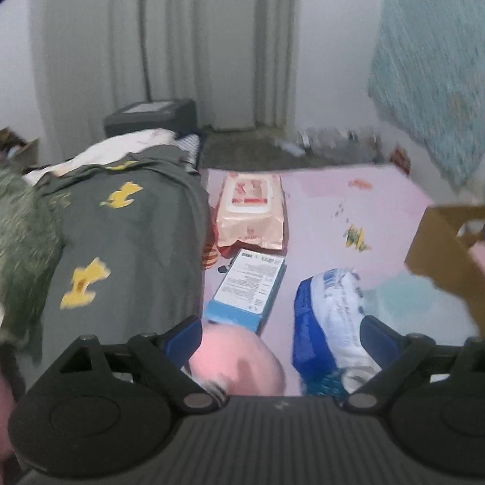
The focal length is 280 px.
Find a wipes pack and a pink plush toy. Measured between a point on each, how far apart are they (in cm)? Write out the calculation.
Wipes pack: at (250, 209), depth: about 42.3 cm
Pink plush toy: at (237, 366), depth: about 22.6 cm
Offset across the image: about 16.6 cm
Depth offset = 42.3 - 22.6 = 19.7 cm
Straight-line distance = sqrt(offset across the image^2 + depth offset^2) = sqrt(16.6^2 + 19.7^2) = 25.8 cm
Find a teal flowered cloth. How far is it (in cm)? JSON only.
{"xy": [454, 75], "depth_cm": 96.5}
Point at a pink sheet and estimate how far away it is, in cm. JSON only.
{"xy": [372, 209], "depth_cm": 53.6}
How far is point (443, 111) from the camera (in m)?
1.122
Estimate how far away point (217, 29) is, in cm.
157.8
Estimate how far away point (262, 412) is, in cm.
5.6
